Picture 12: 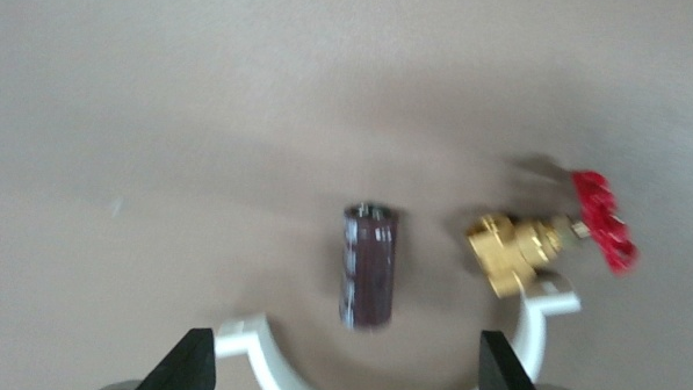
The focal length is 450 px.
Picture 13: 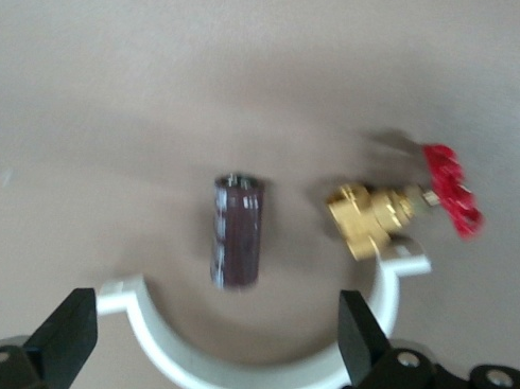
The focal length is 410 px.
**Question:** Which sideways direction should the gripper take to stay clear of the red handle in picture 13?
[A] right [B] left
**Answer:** B

